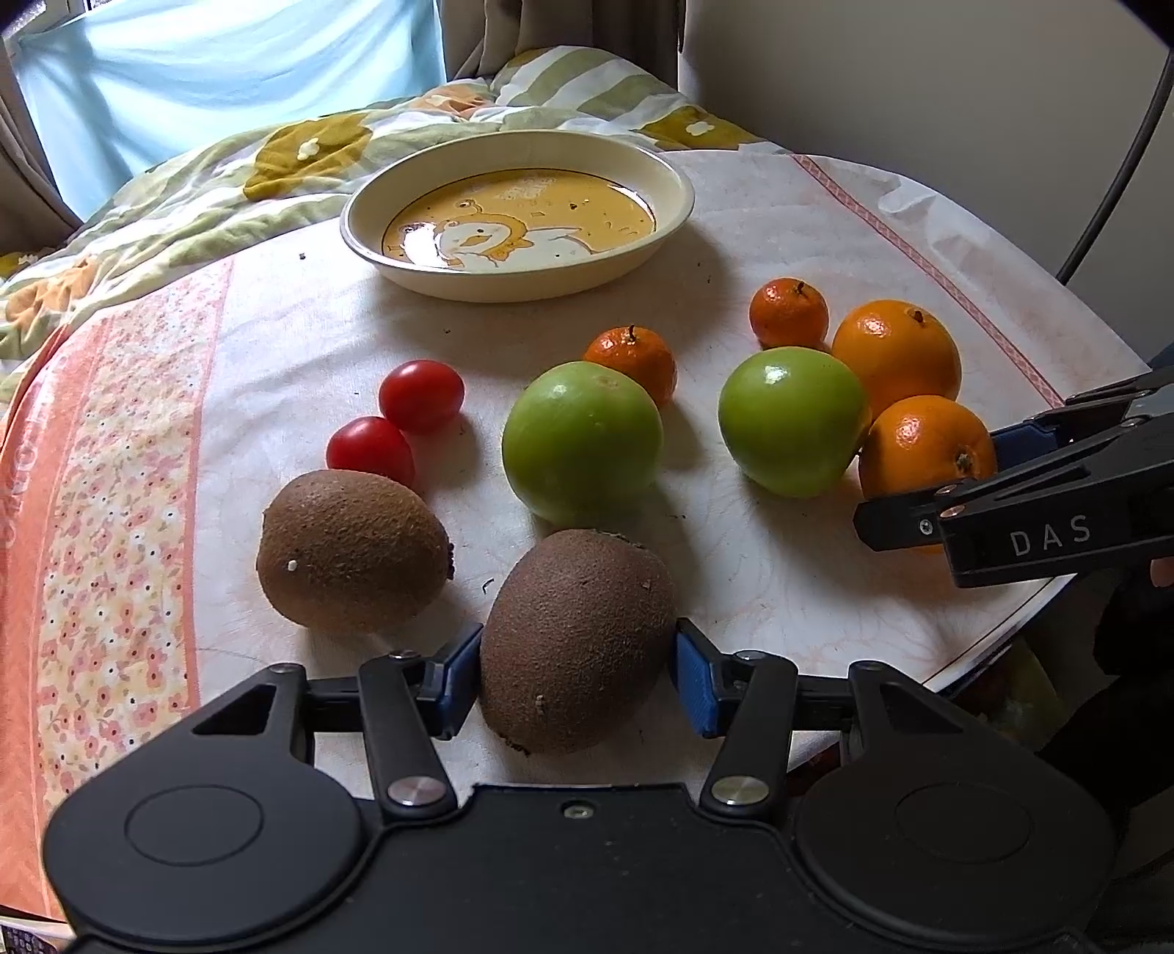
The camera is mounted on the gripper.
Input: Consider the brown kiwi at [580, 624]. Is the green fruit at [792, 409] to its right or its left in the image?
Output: right
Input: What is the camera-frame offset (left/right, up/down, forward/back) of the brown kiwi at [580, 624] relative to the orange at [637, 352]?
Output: left 21 millimeters; down 83 millimeters; back 72 millimeters
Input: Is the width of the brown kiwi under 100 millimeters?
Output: yes
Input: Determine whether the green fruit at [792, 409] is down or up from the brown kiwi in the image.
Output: up
